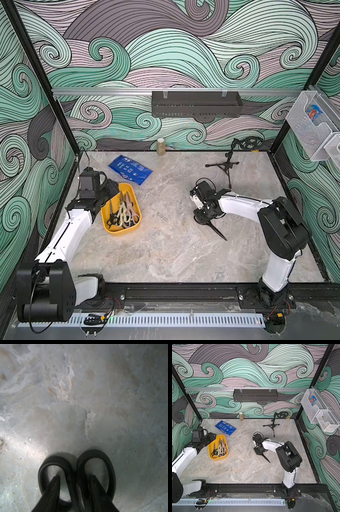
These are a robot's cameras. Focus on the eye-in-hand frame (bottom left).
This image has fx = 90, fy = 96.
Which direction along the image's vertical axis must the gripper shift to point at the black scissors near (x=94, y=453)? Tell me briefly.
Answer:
Up, in the image.
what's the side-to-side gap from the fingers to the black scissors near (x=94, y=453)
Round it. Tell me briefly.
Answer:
2 cm to the right, roughly.
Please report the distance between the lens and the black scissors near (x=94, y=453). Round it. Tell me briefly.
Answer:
It's 9 cm away.
